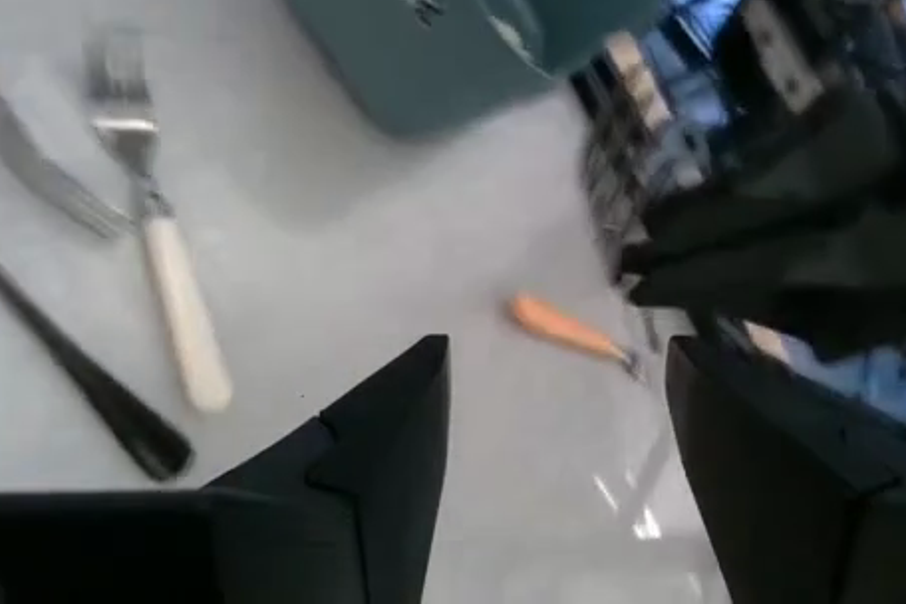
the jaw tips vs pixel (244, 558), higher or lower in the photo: Higher.
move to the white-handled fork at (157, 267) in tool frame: 160mm to the left; 46mm down; 162mm forward.
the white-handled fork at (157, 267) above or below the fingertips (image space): Above.
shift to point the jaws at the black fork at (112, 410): 163mm to the left; 89mm down.
